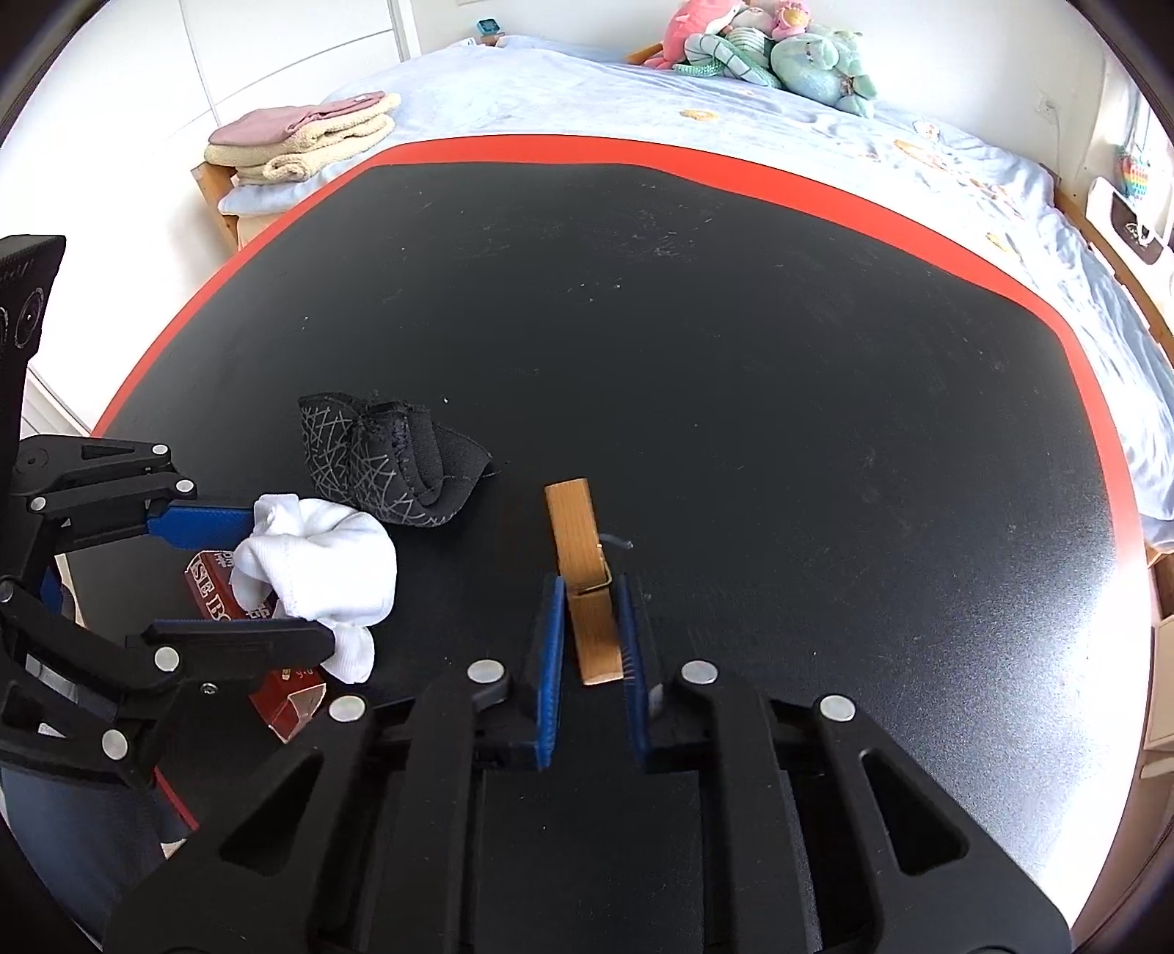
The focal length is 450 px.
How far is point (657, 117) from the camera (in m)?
0.540
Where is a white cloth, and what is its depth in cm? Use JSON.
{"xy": [328, 558], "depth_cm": 10.3}
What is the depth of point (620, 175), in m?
0.270
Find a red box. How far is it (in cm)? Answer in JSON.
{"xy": [287, 700], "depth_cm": 9.9}
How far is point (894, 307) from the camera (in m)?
0.191
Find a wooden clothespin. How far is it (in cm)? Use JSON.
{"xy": [585, 571], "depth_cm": 12.5}
